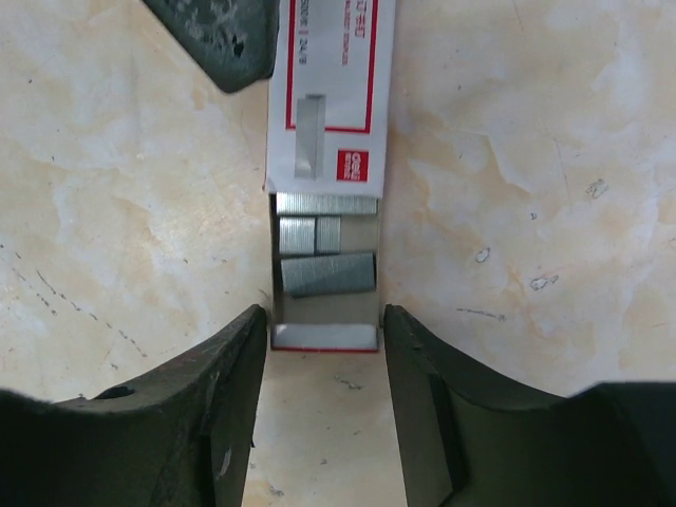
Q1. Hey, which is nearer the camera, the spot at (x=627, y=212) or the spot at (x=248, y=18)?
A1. The nearer one is the spot at (x=248, y=18).

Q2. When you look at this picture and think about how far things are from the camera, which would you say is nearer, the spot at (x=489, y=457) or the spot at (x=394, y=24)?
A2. Looks like the spot at (x=489, y=457).

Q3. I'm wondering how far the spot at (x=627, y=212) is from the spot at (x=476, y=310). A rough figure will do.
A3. I'd say 65 millimeters.

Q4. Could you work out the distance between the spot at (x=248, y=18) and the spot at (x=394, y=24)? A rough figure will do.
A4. Roughly 82 millimeters in a straight line.

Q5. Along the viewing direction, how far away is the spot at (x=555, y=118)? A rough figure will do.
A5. Roughly 144 millimeters from the viewpoint.

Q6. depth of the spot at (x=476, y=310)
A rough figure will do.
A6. Its depth is about 154 millimeters.

